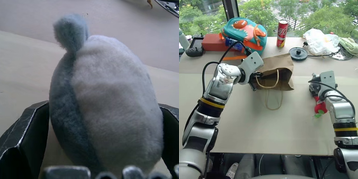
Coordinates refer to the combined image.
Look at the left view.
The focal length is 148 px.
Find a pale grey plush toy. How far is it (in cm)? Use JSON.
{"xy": [106, 104], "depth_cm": 6.8}
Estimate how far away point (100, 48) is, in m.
0.08
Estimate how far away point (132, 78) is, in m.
0.07
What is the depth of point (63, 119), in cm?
7.3
